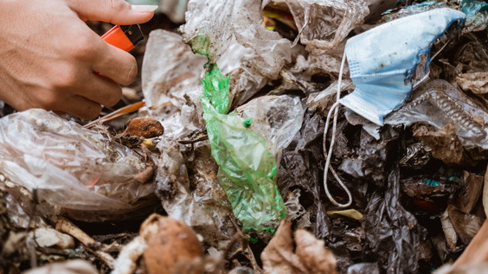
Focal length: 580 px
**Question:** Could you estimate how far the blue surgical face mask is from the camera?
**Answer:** 49cm.

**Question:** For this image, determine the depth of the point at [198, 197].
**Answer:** Estimated at 50cm.

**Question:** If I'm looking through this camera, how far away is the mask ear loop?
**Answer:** Close to 50cm.

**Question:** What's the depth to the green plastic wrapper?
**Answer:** Its depth is about 49cm.

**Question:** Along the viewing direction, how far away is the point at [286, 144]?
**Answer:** Looks like 52cm.

